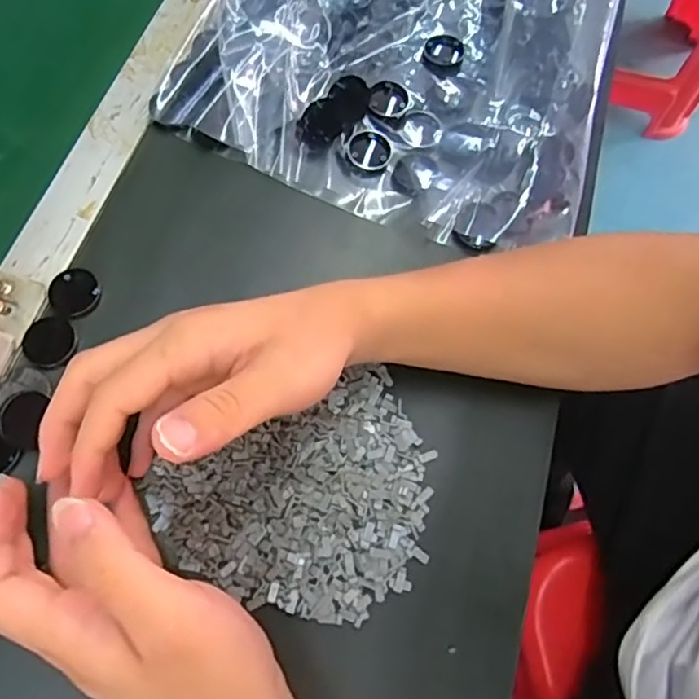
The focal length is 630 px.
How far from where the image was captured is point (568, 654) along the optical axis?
1.926 ft

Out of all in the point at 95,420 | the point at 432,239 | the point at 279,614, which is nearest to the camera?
the point at 95,420

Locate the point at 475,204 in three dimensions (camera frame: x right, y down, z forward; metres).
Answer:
(0.081, -0.096, 0.409)

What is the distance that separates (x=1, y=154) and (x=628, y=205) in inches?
48.85

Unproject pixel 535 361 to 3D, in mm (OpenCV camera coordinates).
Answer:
(98, 4, 353)

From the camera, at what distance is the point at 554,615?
24.33 inches

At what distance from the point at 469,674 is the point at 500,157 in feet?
0.973

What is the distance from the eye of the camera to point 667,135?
1.260 meters

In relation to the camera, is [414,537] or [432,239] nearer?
[414,537]

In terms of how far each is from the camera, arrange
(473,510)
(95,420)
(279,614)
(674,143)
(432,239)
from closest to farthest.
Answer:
(95,420) < (279,614) < (473,510) < (432,239) < (674,143)

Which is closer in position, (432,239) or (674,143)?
(432,239)

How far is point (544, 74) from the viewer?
42.7 cm

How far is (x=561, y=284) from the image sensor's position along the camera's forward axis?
343mm

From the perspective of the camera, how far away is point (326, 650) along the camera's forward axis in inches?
13.25

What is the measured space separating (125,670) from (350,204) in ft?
0.929

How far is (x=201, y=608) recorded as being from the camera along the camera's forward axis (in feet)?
0.813

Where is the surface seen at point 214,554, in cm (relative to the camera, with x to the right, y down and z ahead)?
(-7.0, 10.2, 33.8)

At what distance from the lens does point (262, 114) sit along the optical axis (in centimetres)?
41.7

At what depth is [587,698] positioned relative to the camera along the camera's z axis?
1.837ft

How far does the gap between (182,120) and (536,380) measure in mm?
279

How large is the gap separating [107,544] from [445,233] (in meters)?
0.270

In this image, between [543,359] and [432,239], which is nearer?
[543,359]

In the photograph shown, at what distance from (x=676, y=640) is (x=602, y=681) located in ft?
0.389
